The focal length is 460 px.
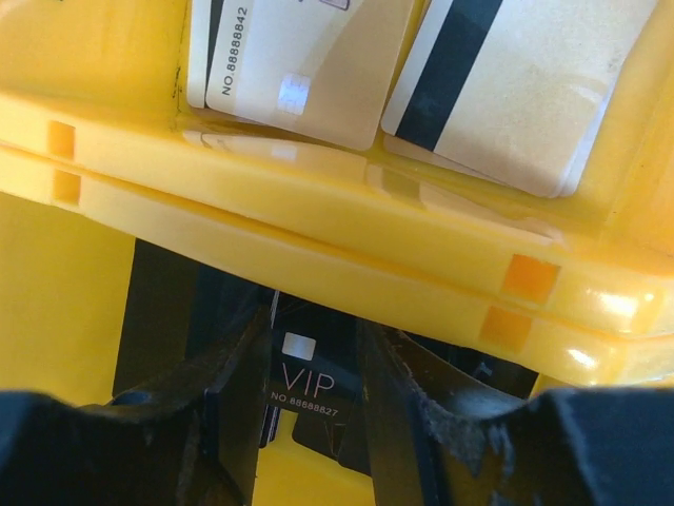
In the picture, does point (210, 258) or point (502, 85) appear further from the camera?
point (502, 85)

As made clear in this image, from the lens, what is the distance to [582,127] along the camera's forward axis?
133 millimetres

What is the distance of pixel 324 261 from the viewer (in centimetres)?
8.0

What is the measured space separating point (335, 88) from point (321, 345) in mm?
87

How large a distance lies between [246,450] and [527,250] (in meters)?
0.067

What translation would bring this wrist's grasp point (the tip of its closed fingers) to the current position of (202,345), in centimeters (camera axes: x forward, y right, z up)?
(1.3, -4.1, -1.3)

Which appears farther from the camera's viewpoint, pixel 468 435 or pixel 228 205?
pixel 228 205

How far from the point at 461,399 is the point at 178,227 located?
5.9cm

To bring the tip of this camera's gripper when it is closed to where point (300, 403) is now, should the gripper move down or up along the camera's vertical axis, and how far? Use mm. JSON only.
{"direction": "down", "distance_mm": 36}

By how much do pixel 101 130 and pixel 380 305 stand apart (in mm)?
62

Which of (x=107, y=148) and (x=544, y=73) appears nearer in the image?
(x=107, y=148)

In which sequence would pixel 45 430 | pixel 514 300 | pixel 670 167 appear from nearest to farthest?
pixel 45 430 < pixel 514 300 < pixel 670 167

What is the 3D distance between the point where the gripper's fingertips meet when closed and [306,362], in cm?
2.6

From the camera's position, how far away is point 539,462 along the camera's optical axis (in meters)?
0.034

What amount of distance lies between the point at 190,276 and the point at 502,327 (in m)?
0.113

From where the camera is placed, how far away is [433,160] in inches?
5.59

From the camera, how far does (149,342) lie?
16.3 centimetres

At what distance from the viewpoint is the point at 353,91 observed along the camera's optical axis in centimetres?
13.1

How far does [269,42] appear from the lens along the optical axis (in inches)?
5.19

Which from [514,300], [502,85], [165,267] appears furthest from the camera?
[165,267]

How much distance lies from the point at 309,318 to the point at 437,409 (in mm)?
98

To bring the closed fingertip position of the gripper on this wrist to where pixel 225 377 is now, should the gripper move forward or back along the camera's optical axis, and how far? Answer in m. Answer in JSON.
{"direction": "back", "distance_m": 0.064}

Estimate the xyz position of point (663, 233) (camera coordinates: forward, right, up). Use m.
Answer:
(0.108, 0.076, 0.004)

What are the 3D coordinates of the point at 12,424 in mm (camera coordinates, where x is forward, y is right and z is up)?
(31, -23, -12)

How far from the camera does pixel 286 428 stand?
0.178 metres

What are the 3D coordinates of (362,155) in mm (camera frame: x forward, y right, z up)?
(140, 8, 30)

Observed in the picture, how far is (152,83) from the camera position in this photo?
0.133 metres
